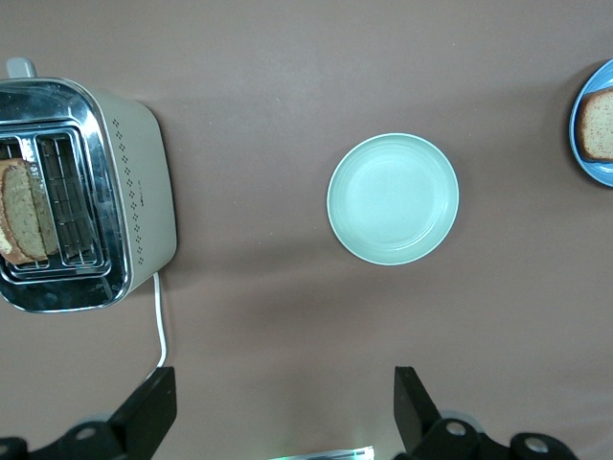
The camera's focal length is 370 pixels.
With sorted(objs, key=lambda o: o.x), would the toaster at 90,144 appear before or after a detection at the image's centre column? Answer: before
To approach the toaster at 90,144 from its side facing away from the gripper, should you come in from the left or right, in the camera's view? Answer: left
